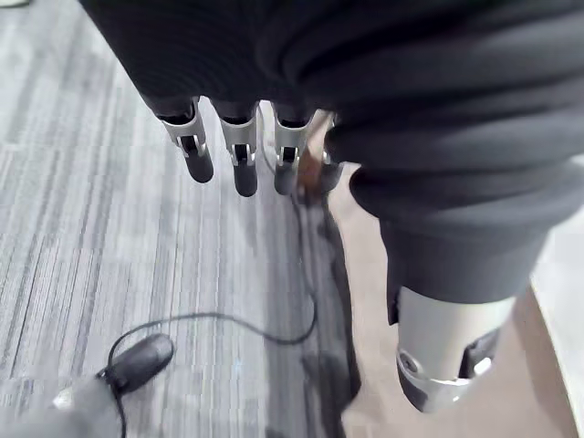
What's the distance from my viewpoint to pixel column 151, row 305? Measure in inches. 21.9 inches, roughly.
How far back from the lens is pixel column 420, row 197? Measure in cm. It's roughly 5.8 centimeters from the lens.
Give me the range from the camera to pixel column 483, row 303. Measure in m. Its depth is about 0.061 meters.
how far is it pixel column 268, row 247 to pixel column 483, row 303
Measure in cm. I get 62.3 centimeters.
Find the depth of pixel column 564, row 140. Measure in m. That's 0.046 meters.
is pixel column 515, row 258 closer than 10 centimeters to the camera yes
